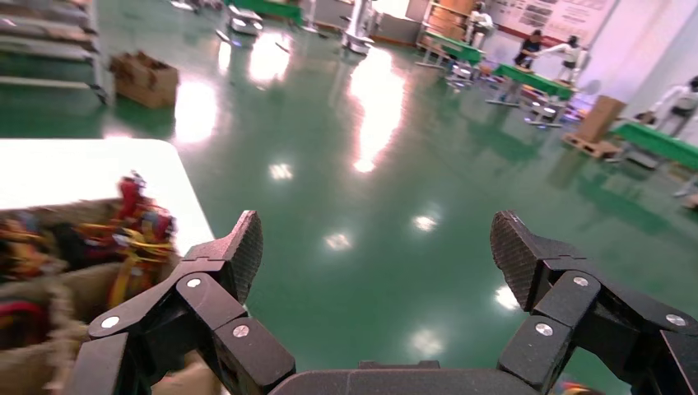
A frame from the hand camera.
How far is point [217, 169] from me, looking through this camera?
2.311 m.

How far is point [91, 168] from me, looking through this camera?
0.859 m.

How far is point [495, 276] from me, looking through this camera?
2.267 m.

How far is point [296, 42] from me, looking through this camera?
5.798 m.

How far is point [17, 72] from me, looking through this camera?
2.516 m.

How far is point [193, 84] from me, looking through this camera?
3.284 m.

